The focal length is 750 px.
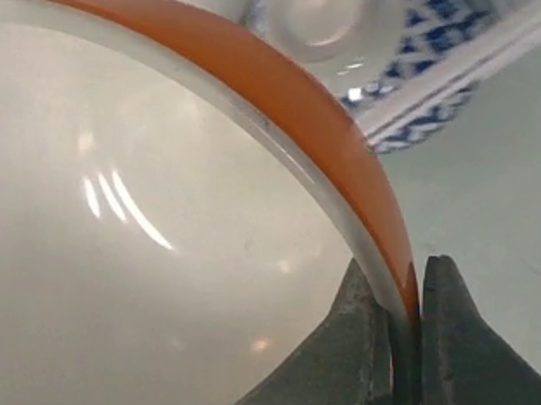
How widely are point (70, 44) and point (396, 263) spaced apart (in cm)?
7.9

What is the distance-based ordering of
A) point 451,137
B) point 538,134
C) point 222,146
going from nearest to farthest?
point 222,146 < point 538,134 < point 451,137

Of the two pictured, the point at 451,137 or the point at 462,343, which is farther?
the point at 451,137

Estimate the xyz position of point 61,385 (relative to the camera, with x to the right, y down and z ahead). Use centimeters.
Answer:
(-4.4, 4.0, 17.6)

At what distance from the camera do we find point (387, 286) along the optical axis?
109 mm

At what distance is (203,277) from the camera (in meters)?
0.178

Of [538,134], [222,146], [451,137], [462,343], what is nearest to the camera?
[462,343]

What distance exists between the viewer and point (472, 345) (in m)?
0.093

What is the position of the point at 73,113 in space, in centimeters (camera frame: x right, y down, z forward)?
(-3.9, -1.9, 16.4)

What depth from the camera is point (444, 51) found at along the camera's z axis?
302mm

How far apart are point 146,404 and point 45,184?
53 millimetres

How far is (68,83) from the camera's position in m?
0.159

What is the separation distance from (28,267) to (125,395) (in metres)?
0.035

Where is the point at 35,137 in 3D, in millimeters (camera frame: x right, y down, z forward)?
(-47, -14, 166)

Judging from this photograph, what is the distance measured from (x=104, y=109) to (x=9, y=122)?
1.8 centimetres

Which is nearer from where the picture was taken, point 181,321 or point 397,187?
point 181,321

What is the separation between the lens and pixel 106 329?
0.179 m

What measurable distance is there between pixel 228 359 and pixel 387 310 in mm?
75

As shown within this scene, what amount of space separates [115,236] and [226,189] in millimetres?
28

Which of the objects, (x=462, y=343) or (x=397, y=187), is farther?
(x=397, y=187)

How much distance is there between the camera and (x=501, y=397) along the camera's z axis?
0.249ft

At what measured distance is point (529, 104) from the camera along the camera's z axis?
1.102 feet

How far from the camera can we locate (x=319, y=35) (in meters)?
0.308
